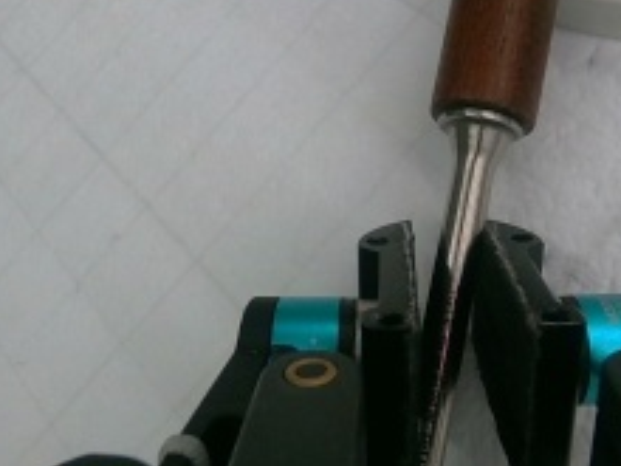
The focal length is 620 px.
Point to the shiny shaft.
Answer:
(458,244)

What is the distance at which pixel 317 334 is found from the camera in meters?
0.078

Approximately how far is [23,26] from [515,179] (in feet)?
0.455

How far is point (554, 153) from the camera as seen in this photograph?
0.109 m

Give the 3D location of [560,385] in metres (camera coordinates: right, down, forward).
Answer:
(0.028, 0.017, 0.067)

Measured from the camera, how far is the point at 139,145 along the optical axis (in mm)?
148

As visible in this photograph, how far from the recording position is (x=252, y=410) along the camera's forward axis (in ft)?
0.202

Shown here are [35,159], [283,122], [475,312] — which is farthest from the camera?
[35,159]

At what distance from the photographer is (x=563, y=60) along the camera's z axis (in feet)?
0.372

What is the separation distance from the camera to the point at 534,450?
0.069m

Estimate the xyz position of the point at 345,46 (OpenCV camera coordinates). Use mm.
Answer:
(8, -40, 133)

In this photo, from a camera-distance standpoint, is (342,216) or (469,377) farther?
(342,216)

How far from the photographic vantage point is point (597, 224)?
0.103m

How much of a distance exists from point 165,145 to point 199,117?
0.010 meters

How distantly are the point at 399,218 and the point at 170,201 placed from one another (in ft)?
0.174

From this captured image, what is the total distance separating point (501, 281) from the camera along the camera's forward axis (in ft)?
0.252

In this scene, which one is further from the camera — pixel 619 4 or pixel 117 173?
pixel 117 173

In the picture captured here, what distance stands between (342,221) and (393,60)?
3.6cm
